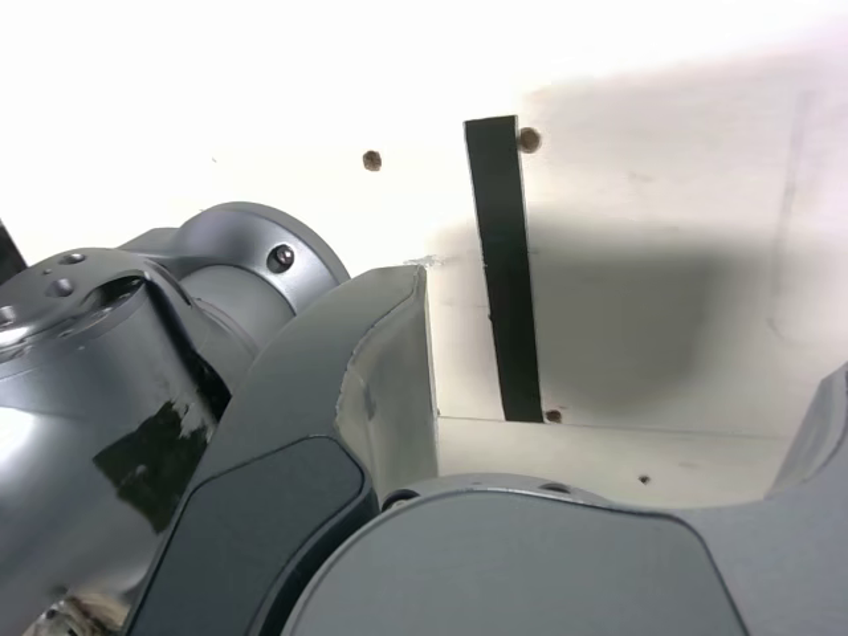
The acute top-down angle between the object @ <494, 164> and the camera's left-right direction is 79°.
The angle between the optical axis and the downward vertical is 35°.
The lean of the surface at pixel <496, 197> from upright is 90°.
